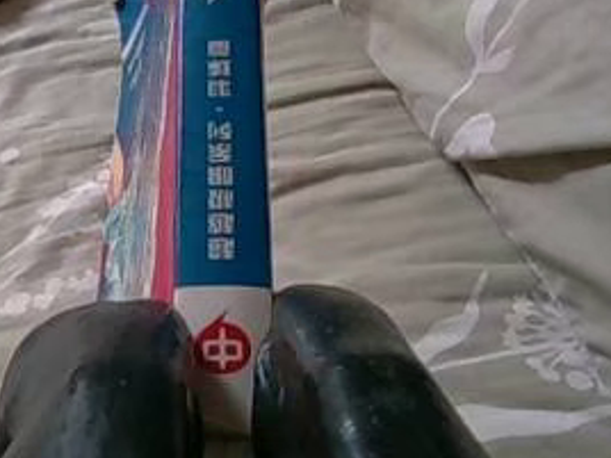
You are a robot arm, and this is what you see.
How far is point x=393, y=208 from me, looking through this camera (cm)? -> Close to 44.2 cm.
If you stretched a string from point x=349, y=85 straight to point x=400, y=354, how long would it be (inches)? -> Approximately 17.0 in.
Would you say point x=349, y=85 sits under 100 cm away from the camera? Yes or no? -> Yes.
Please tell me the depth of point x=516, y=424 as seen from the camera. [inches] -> Close to 14.2 in.
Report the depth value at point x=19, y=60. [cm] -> Close to 53.9 cm.
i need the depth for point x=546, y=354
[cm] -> Its depth is about 38.1 cm.
